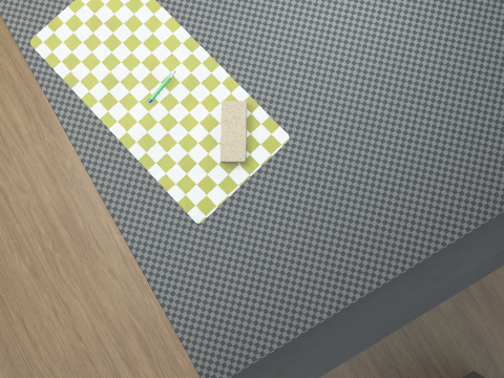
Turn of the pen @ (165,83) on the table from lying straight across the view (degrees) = 51
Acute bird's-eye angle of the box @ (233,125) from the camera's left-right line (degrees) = 89
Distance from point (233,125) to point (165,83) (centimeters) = 18.4
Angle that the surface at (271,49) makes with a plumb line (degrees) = 90
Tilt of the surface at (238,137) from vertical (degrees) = 90
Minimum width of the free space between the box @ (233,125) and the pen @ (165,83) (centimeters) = 12.8
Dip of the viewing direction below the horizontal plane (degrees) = 82
